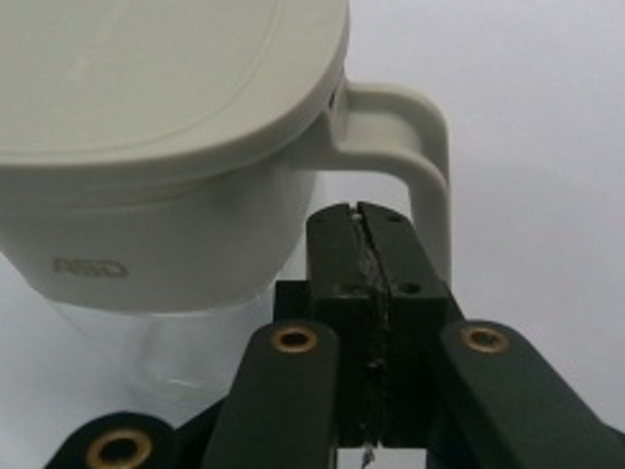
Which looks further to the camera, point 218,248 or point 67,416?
point 67,416

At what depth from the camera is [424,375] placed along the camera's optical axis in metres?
0.080

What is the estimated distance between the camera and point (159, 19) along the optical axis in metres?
0.119

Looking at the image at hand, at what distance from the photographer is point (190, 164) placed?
0.307 feet

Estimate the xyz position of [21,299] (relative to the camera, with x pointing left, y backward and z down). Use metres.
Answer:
(0.114, -0.216, 0.025)

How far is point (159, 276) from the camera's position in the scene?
0.376ft

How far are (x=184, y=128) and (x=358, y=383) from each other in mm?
51

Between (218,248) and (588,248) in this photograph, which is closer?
(218,248)

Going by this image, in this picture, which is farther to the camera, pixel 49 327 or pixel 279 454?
pixel 49 327

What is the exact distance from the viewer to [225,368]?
18.8 centimetres

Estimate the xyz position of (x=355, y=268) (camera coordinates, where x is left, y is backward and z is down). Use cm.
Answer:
(-0.7, -9.0, 0.5)

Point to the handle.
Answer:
(404, 159)

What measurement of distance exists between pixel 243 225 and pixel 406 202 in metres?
0.124

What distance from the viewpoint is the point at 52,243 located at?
0.109 meters

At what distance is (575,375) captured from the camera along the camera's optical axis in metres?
0.171

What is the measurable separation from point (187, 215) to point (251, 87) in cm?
2.6

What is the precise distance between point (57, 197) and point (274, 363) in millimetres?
56

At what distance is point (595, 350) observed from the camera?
0.175 m
